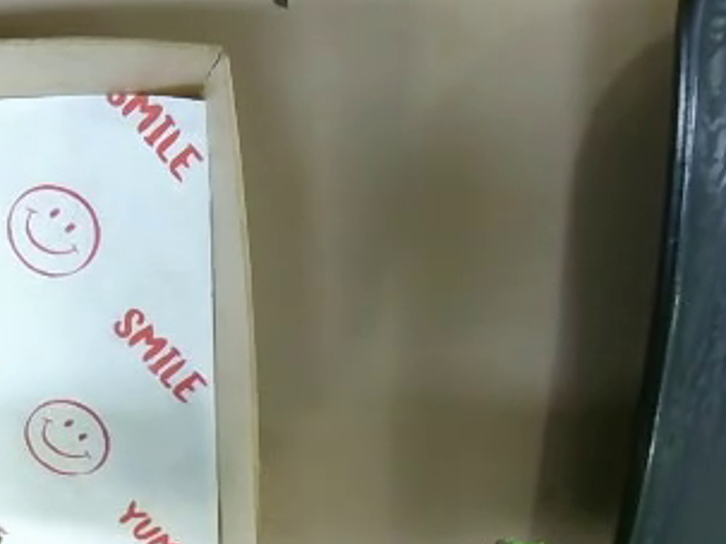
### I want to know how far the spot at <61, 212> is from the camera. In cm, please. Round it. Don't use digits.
fifteen centimetres

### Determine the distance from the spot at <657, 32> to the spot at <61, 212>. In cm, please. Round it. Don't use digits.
eleven centimetres

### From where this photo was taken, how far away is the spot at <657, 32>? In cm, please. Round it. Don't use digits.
fifteen centimetres

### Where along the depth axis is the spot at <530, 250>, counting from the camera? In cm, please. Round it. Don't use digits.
sixteen centimetres

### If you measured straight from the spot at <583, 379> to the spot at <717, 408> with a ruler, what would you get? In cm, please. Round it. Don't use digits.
three centimetres

